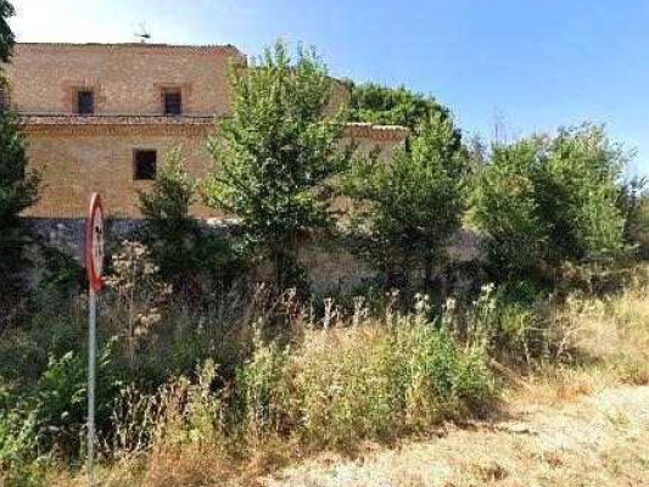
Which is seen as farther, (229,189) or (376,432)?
(229,189)

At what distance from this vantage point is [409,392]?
5.80 metres

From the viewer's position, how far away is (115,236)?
9911mm

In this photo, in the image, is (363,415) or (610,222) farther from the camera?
(610,222)

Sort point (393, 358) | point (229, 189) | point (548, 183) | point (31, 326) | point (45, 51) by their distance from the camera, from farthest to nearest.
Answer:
point (45, 51) > point (548, 183) > point (229, 189) > point (31, 326) > point (393, 358)

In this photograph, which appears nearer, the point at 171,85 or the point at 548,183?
the point at 548,183

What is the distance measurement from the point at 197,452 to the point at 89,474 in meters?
0.90

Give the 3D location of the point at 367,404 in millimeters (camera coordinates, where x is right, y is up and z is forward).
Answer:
(415, -1581, 5563)

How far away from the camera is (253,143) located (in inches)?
352

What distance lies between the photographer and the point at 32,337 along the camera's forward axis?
6.88 m

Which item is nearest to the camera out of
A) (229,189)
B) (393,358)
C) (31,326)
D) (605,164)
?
(393,358)

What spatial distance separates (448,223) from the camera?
33.3ft

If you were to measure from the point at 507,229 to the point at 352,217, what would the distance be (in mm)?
3412

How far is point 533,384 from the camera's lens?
7299mm

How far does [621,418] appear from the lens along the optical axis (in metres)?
6.35

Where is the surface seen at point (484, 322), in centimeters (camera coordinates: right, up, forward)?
(228, -113, 819)

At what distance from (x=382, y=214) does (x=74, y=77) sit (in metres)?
20.4

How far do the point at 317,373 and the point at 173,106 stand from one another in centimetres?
2199

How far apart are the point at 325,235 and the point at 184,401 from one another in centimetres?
472

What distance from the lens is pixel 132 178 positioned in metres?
19.5

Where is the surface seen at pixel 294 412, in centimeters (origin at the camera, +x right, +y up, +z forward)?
(-29, -161, 540)

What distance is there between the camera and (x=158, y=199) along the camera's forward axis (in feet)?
29.9

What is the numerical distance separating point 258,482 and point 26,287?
20.9 feet
